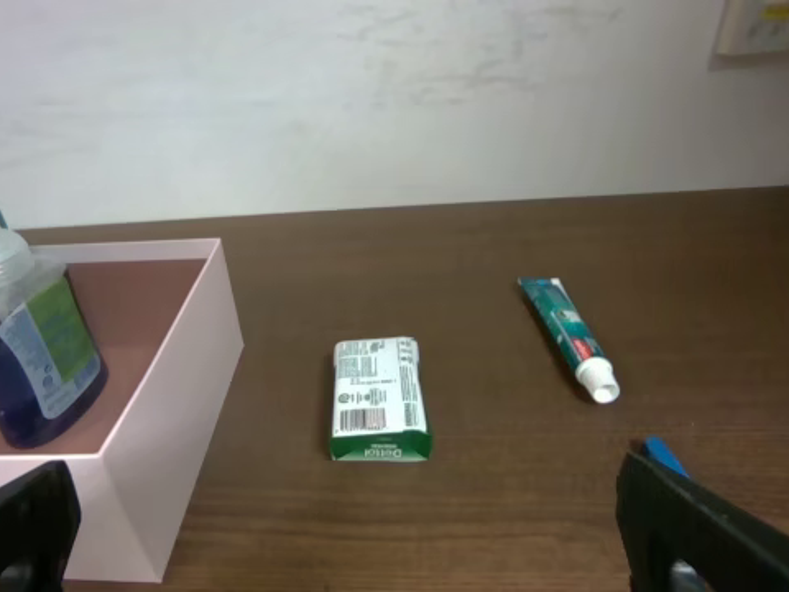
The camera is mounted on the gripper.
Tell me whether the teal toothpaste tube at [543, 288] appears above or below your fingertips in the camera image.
Above

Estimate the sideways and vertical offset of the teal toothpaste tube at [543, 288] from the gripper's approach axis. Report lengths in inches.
Right by 6.5 inches / down by 3.9 inches

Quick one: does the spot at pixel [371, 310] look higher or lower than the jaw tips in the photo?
Higher

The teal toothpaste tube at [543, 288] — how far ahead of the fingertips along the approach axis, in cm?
31.4 centimetres

